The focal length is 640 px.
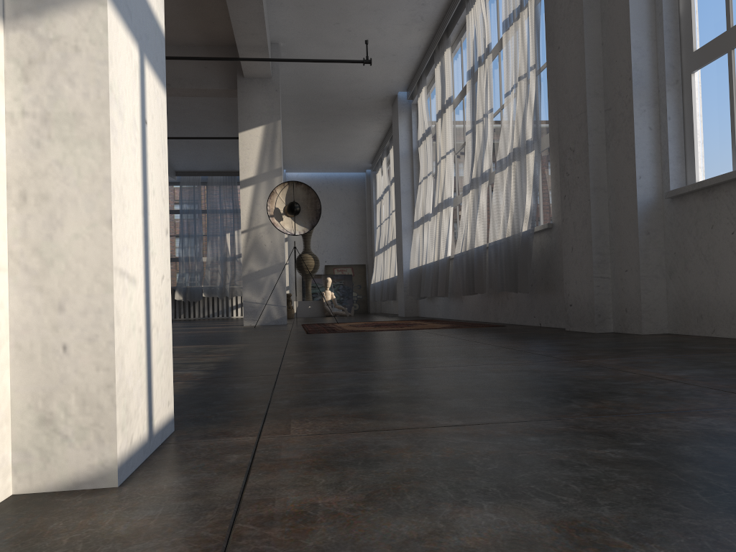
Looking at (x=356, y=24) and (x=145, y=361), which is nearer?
(x=145, y=361)

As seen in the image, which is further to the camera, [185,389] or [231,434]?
[185,389]

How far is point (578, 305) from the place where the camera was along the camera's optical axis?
451 cm

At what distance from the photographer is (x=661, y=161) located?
156 inches

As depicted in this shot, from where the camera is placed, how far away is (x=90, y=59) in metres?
0.88

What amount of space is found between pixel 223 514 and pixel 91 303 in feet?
1.16

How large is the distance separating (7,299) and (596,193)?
3.96 m

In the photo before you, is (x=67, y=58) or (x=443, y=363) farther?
(x=443, y=363)

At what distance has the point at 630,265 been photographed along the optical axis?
4035 millimetres

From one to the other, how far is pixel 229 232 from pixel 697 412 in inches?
664

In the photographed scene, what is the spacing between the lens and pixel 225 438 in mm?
1185

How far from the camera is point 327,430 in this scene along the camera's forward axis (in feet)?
4.03

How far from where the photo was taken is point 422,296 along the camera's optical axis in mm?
9748

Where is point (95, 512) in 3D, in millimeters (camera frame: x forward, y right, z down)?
(765, -359, 268)

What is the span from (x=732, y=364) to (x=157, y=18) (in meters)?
1.99

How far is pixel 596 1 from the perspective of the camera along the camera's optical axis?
4.32m

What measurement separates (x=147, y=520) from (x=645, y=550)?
54 centimetres

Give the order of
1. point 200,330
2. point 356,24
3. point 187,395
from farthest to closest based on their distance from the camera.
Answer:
point 356,24
point 200,330
point 187,395

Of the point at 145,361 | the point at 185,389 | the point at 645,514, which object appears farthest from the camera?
the point at 185,389

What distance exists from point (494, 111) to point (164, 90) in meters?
6.19

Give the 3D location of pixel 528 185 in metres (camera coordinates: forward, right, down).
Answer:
(5.44, 1.14, -0.90)

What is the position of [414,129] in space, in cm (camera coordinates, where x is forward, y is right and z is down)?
(1129, 34, -284)

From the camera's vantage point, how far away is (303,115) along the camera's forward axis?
1240 cm
